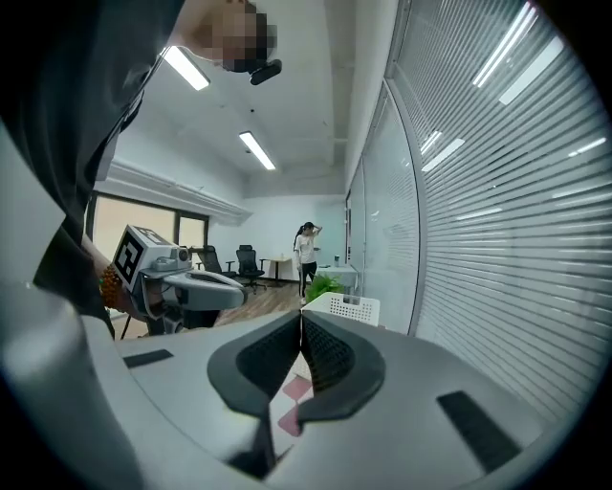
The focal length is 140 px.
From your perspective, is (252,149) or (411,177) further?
(252,149)

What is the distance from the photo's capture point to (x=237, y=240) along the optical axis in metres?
4.395

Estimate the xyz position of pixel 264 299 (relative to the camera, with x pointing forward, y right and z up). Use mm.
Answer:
(2853, -815, -1210)

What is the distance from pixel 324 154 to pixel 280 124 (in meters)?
1.516

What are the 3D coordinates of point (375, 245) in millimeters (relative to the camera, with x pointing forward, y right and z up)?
(1343, 710, -43)

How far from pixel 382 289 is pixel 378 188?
3.040 ft

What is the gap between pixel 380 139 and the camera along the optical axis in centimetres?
108.3

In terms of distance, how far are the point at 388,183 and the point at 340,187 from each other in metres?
3.170

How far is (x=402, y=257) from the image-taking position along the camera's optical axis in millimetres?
801

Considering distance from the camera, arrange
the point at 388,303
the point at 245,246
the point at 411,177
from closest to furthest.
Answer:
1. the point at 411,177
2. the point at 388,303
3. the point at 245,246

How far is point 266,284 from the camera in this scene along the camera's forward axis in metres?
3.771

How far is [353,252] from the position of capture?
2561 mm

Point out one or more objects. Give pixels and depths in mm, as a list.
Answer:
- basket (350, 307): 621 mm
- person (308, 253): 2840 mm

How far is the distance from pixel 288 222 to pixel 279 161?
182.0 centimetres

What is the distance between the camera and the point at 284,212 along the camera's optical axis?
13.708 ft

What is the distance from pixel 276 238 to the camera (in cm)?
416.8

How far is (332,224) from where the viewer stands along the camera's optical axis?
3.922 meters

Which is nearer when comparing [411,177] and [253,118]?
[411,177]
